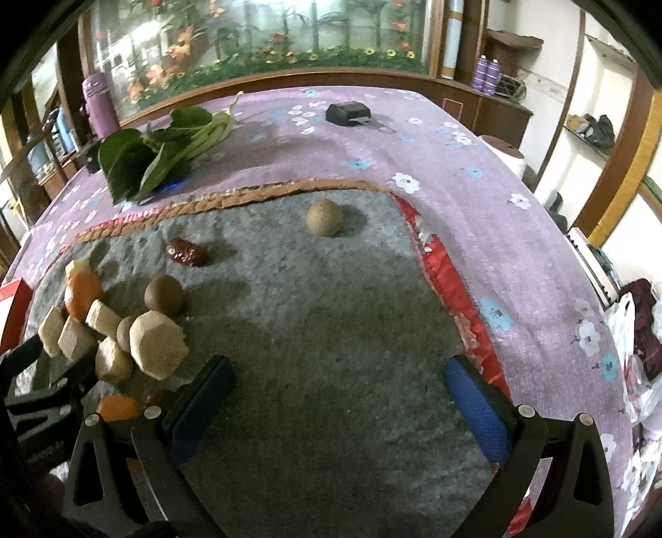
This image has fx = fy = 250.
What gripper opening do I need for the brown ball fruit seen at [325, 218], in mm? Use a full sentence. The physical width of the brown ball fruit seen at [325, 218] comes out to 22 mm.
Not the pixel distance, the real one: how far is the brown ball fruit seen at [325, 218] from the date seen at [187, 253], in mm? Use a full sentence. Going straight from the brown ball fruit seen at [325, 218] to the date seen at [187, 253] covers 88 mm.
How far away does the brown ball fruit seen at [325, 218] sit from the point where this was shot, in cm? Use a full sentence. Seen from the camera, the brown ball fruit seen at [325, 218] lies at a depth of 14.6 cm.
